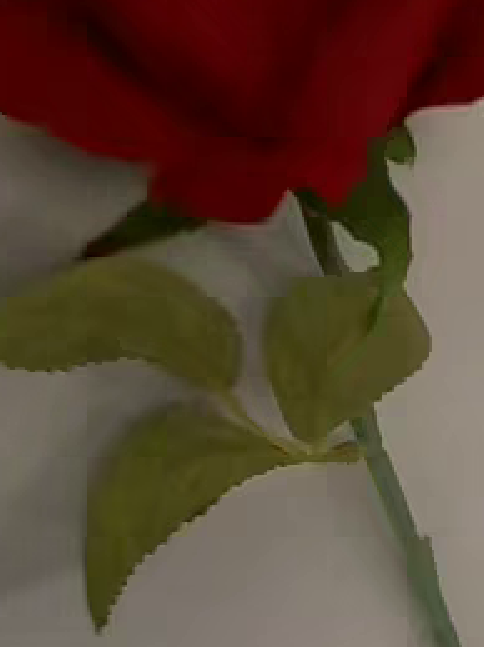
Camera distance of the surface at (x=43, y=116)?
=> As far as I can tell, the surface at (x=43, y=116) is 13.3cm from the camera.
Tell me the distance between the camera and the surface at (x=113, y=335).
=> The surface at (x=113, y=335) is at a depth of 18.9cm.
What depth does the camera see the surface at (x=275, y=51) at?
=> The surface at (x=275, y=51) sits 12.7cm from the camera.
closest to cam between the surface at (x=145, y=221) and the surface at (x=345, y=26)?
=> The nearer to the camera, of the surface at (x=145, y=221) and the surface at (x=345, y=26), is the surface at (x=345, y=26).
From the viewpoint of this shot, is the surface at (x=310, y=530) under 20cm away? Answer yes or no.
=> no
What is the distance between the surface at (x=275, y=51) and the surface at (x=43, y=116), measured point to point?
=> The actual distance between the surface at (x=275, y=51) and the surface at (x=43, y=116) is close to 3.4cm.
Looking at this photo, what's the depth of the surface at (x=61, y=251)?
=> The distance between the lens and the surface at (x=61, y=251) is 18.7cm.
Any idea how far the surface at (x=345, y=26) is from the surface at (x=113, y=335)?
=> The distance from the surface at (x=345, y=26) to the surface at (x=113, y=335) is 8.4cm.
